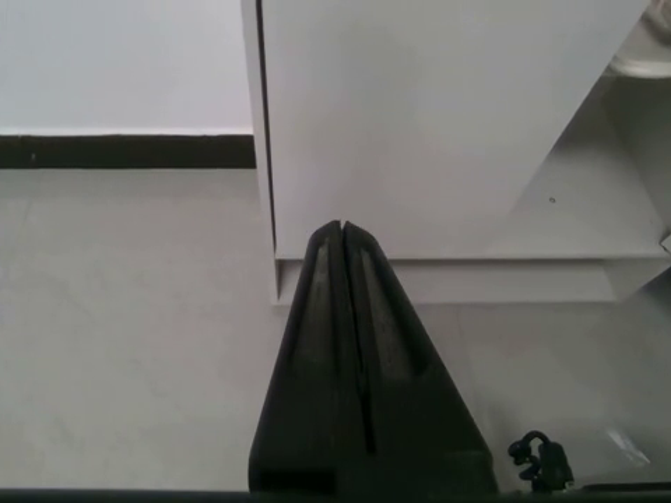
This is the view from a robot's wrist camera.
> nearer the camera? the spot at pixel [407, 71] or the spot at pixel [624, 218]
spot at pixel [407, 71]
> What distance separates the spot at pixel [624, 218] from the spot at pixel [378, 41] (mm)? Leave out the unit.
392
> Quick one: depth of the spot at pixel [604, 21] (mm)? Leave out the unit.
286
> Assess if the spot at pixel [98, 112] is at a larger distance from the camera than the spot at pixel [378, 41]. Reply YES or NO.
YES
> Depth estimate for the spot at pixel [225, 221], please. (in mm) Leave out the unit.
638
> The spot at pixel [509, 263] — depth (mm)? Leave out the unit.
620
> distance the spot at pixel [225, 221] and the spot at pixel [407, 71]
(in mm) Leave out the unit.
397
